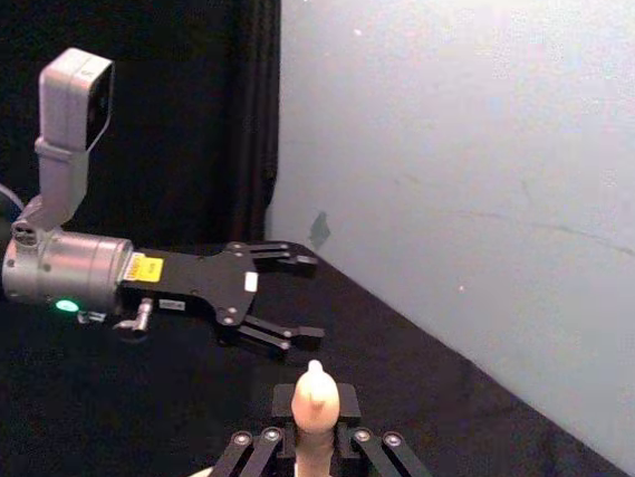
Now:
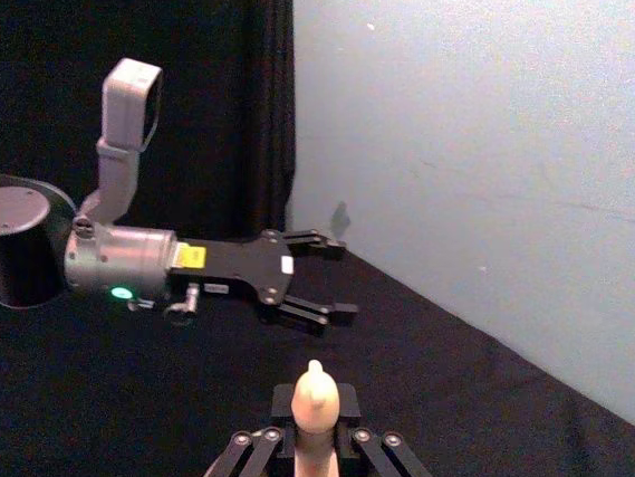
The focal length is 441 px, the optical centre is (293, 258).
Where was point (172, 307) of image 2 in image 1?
[121, 324]
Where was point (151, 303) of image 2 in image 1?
[102, 316]
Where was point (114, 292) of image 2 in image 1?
[59, 304]
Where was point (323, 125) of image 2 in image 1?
[306, 132]
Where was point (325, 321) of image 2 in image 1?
[287, 345]
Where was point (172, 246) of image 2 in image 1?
[126, 256]
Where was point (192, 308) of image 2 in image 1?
[142, 326]
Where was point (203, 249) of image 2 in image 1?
[160, 261]
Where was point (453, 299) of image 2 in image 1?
[431, 319]
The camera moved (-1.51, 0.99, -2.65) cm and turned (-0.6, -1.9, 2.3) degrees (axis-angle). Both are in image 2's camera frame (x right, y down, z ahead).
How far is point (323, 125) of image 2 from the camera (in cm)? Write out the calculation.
Same point in image 1: (306, 132)
Lens distortion: small
Corrected for the turn = (306, 132) rotated by (0.6, 1.9, -2.3) degrees = (316, 126)
Shift in x = 316 - 323 = -7 px, too small to triangulate
Depth by eye ~ 84.0 cm
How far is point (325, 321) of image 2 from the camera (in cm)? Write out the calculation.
Same point in image 1: (287, 345)
Lens distortion: small
Corrected for the turn = (287, 345) rotated by (0.6, 1.9, -2.3) degrees = (305, 340)
Shift in x = 305 - 325 = -20 px
Pixels from centre = 305 - 293 = 12 px
Depth = (focal length * move right - pixels from centre * move ahead) / shift = (441 * (-1.51) - 12 * (-2.65)) / (-20) = (-665.91 - (-31.8)) / (-20) = -634.11 / (-20) = 31.7 cm
